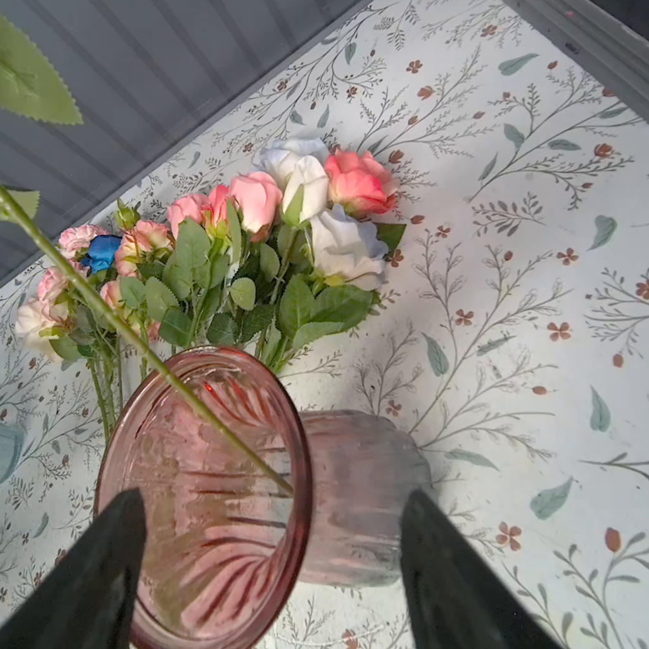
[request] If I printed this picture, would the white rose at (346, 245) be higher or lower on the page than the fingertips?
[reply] In the picture, the white rose at (346, 245) appears higher than the fingertips.
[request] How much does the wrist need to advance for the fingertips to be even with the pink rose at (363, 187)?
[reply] Approx. 29.9cm.
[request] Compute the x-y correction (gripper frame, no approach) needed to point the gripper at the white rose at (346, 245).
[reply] Move the gripper 6.4cm right and 4.9cm down.
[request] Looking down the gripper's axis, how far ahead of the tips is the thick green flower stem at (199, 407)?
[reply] Approximately 7.4cm.
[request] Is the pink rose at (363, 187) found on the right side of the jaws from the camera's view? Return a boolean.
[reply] True
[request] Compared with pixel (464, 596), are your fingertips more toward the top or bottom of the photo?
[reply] The fingertips are nearer the top of the photo than pixel (464, 596).
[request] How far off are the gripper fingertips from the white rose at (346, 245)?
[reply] My estimate: 26.9cm.
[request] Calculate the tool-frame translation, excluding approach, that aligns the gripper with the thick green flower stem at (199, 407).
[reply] It's 2.8cm left and 3.9cm down.
